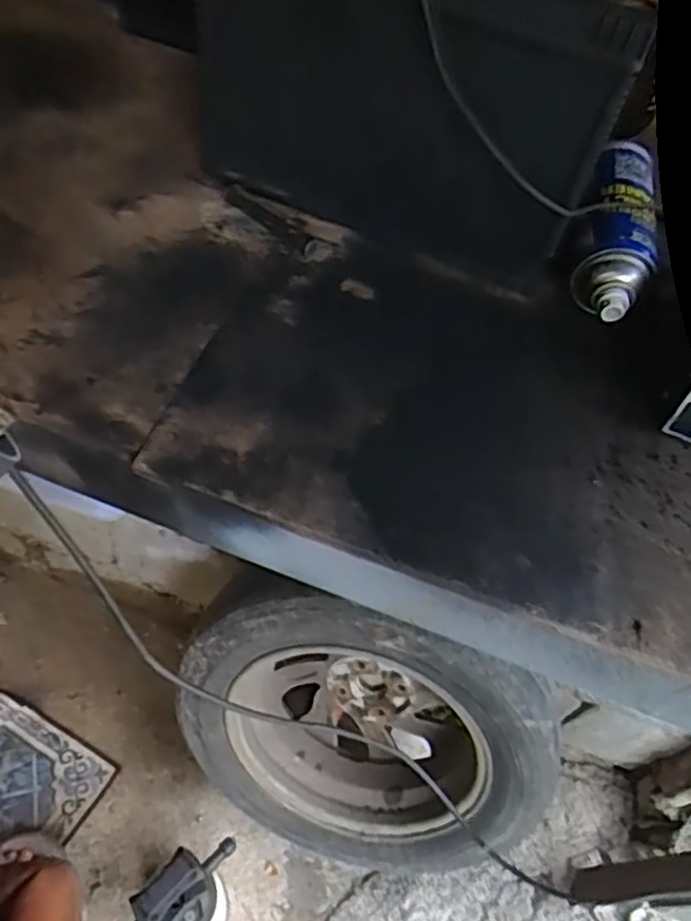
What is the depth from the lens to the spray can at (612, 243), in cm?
58.3
